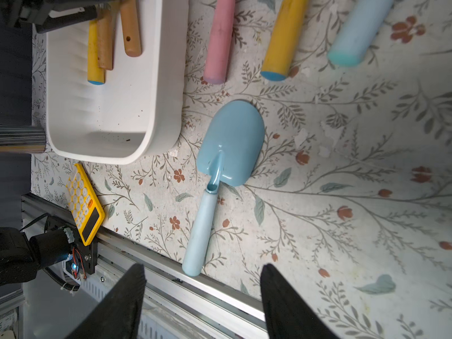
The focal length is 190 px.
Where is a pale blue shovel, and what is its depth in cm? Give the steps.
Pixel: (230, 147)
Endpoints: (182, 268), (249, 103)
Size in the image = √((249 − 182)² + (268 − 103)²) = 178 px
Physical size ≈ 19.8 cm
Distance from the camera = focal length × physical size / size in the image = 190 × 19.8 / 178 = 21.1 cm
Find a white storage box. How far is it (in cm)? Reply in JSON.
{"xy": [115, 121], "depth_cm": 32.6}
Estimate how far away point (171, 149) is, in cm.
27.2
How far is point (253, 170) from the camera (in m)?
0.213
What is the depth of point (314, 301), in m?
0.185
